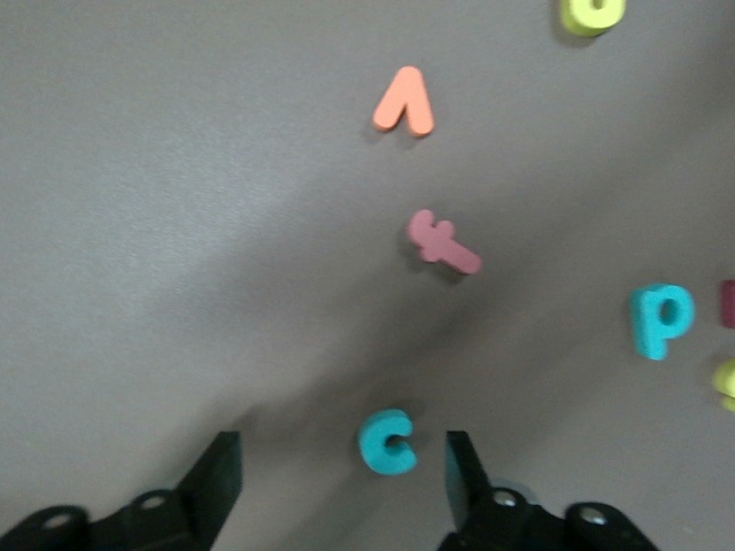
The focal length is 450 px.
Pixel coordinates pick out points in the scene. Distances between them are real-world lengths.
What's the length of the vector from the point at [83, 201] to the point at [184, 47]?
The estimated distance from the point at [184, 47] to the point at [83, 201] is 7 cm.
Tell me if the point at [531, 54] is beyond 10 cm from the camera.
yes
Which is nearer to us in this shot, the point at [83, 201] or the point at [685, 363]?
Out of the point at [83, 201] and the point at [685, 363], closest to the camera is the point at [83, 201].
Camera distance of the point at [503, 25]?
By my estimate, the point at [503, 25] is 18 cm from the camera.
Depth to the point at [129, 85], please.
The camera is separated from the point at [129, 85] by 16 cm.
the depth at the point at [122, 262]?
Seen from the camera, the point at [122, 262] lies at a depth of 16 cm.
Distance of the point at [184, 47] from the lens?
The point at [184, 47] is at a depth of 16 cm.
